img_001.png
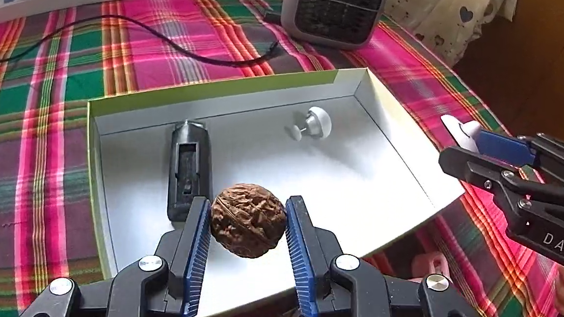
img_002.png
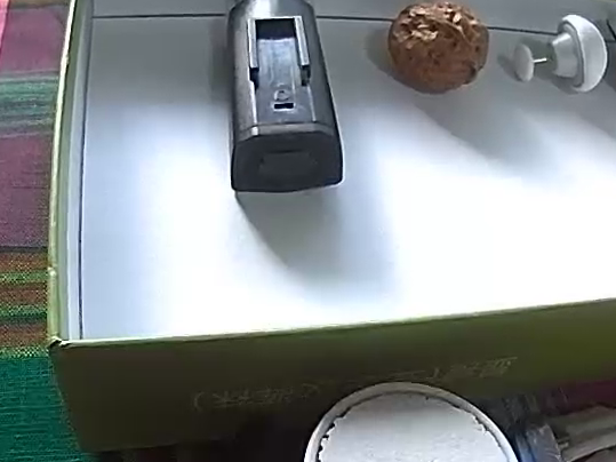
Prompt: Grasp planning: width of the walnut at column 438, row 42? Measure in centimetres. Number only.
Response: 3.0

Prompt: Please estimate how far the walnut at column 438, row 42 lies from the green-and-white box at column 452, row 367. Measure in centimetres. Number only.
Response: 10.8

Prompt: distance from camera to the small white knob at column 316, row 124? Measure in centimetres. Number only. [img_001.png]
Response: 22.8

